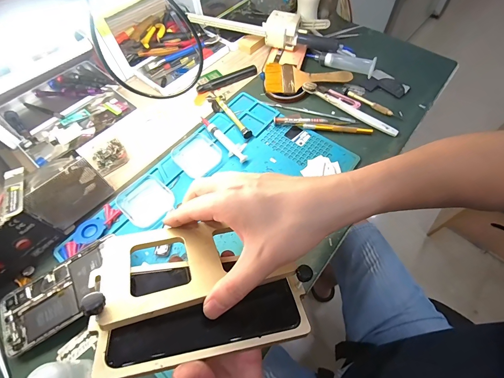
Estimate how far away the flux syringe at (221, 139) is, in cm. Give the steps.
Opposite edges: (201, 117), (245, 161)
True span across the view ≈ 10.2 cm
Span in the image = √((245 − 201)² + (161 − 117)²) = 62 px
Focal length ≈ 260 px
Depth = focal length × true span / span in the image = 260 × 10.2 / 62 = 42.8 cm
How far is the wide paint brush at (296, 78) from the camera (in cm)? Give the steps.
Opposite edges: (264, 68), (352, 79)
True span across the view ≈ 17.0 cm
Span in the image = √((352 − 264)² + (79 − 68)²) = 89 px
Depth = focal length × true span / span in the image = 260 × 17.0 / 89 = 49.7 cm
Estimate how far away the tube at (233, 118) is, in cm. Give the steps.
Opposite edges: (217, 96), (250, 138)
True span across the view ≈ 9.3 cm
Span in the image = √((250 − 217)² + (138 − 96)²) = 53 px
Depth = focal length × true span / span in the image = 260 × 9.3 / 53 = 45.6 cm
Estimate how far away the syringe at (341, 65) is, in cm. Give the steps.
Opposite edges: (306, 55), (376, 62)
True span across the view ≈ 13.9 cm
Span in the image = √((376 − 306)² + (62 − 55)²) = 70 px
Depth = focal length × true span / span in the image = 260 × 13.9 / 70 = 51.6 cm
